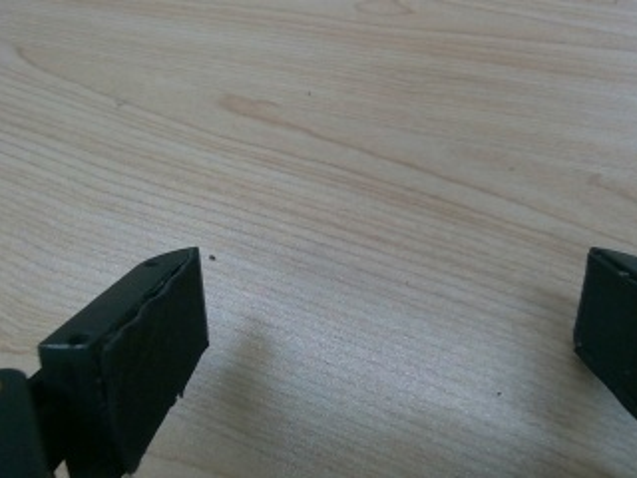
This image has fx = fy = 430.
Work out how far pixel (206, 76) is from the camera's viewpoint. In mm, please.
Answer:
approximately 152 mm
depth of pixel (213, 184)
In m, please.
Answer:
approximately 0.132 m
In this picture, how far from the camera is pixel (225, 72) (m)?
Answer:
approximately 0.151 m
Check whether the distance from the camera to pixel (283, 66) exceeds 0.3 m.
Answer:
no
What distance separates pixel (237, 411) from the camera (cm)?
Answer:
approximately 10.3 cm
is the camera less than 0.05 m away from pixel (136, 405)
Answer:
no
